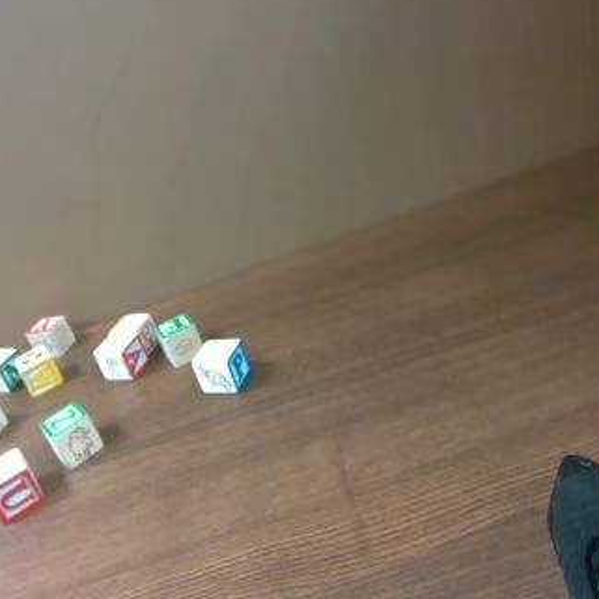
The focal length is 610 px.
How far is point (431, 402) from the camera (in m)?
0.382
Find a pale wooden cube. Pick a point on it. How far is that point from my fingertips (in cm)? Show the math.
Where the fingertips would meet: at (257, 483), depth ≈ 9.5 cm
Pale wooden cube: at (68, 428), depth ≈ 42.9 cm
Forward = object depth - fingertip depth = 42.9 - 9.5 = 33.4 cm
Right of the fingertips ≈ -13.5 cm
Down from the fingertips ≈ 8.4 cm
Straight-line distance = √(forward² + right² + down²) = √(33.4² + (-13.5)² + 8.4²) = 37.0 cm
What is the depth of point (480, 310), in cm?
45.5
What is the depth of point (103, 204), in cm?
60.4
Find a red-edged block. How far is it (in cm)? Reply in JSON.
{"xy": [10, 486], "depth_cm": 39.6}
